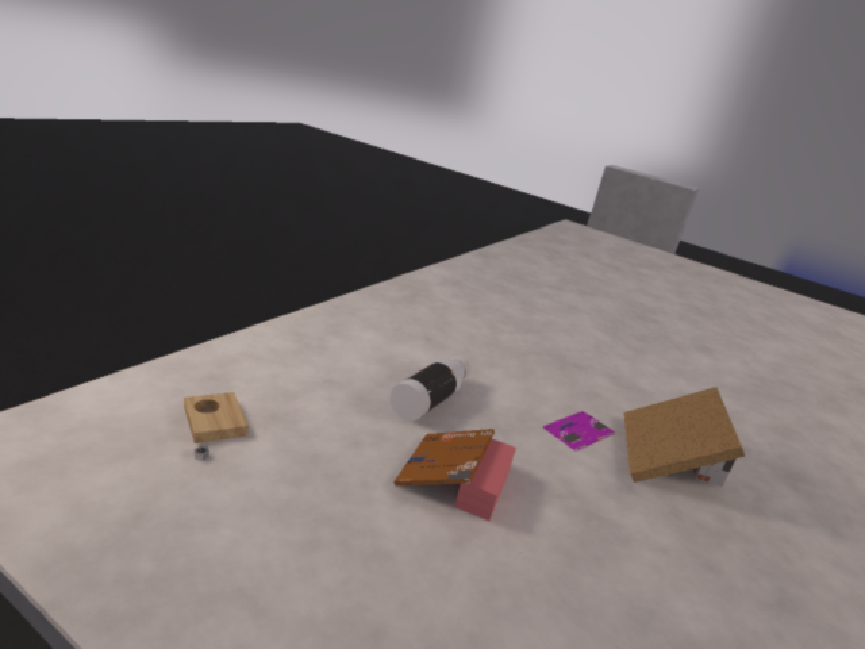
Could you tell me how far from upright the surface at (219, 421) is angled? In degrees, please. 90°
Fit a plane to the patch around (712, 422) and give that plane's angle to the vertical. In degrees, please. 53°
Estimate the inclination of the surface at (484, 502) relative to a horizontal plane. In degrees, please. 90°
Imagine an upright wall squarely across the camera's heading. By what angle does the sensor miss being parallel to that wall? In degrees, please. 24°
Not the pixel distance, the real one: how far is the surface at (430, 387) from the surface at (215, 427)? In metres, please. 0.237 metres
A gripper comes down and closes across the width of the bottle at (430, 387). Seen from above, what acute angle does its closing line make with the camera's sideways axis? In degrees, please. 27°
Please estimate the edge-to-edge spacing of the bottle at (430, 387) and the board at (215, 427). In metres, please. 0.165 metres
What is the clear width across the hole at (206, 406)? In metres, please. 0.026 metres
